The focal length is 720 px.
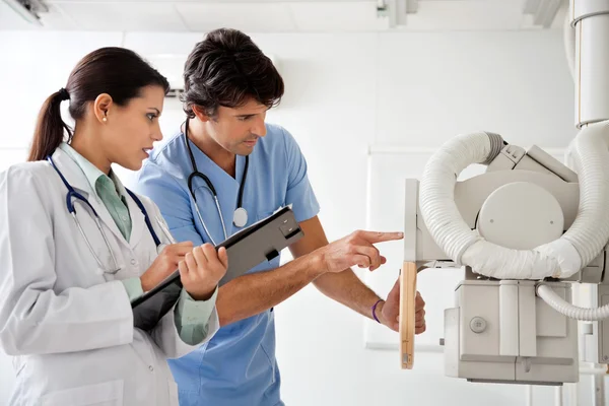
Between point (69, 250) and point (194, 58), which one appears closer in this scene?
point (69, 250)

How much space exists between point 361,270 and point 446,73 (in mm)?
1142

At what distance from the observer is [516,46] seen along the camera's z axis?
3.80 meters

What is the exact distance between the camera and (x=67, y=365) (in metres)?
1.19

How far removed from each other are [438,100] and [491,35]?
45cm

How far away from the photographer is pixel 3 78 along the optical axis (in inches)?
161

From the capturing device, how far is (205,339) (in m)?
1.38

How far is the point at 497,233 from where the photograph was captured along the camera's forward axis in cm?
135

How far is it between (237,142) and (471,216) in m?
0.74

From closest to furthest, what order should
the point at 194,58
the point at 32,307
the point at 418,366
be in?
the point at 32,307 < the point at 194,58 < the point at 418,366

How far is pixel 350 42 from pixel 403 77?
0.35m

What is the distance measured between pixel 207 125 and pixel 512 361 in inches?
40.0

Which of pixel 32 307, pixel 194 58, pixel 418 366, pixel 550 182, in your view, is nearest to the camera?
pixel 32 307

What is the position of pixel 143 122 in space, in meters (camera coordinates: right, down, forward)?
(-0.33, -0.16, 1.46)

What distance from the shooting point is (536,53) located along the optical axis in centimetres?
379

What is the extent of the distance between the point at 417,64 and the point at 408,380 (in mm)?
1652

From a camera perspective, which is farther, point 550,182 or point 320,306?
point 320,306

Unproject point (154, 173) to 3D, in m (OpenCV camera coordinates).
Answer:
(-0.40, -0.08, 1.92)

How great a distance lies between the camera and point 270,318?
2.02 metres

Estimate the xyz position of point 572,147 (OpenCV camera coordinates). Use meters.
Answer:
(0.55, -0.11, 1.46)

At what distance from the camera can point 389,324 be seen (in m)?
1.83

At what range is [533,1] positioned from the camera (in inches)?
135
